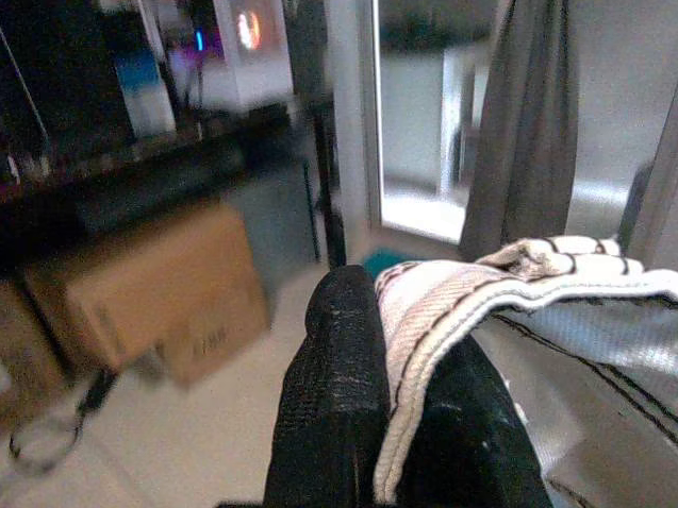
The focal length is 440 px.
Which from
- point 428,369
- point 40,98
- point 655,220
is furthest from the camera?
point 655,220

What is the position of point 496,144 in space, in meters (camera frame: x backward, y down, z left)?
(-1.085, -0.279, -0.399)

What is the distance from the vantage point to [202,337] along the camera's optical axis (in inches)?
41.34

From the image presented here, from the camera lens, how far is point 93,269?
35.22 inches

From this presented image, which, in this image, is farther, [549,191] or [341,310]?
[549,191]

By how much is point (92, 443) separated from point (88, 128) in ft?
2.223

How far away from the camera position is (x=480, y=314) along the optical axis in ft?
0.207

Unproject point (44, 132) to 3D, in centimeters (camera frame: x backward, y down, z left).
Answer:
(-73.4, -20.9, 50.5)

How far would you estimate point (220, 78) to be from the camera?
3.135 feet

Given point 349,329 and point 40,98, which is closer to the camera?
point 349,329

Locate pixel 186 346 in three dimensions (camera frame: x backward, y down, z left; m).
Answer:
(-1.023, 0.222, 0.362)

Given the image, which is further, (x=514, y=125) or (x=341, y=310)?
(x=514, y=125)

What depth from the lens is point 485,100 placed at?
1071 millimetres

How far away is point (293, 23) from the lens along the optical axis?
1.014 metres

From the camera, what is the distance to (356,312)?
69 millimetres

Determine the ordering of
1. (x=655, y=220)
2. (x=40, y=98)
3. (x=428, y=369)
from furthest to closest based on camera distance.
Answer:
(x=655, y=220)
(x=40, y=98)
(x=428, y=369)

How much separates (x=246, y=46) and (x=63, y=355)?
0.858 m

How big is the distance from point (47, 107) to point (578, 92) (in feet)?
3.534

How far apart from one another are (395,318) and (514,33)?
1.117m

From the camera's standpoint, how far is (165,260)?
0.927 m

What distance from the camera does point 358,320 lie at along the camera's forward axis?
0.221 feet

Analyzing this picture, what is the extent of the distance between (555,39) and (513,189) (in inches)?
14.03

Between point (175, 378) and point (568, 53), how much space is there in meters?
1.191
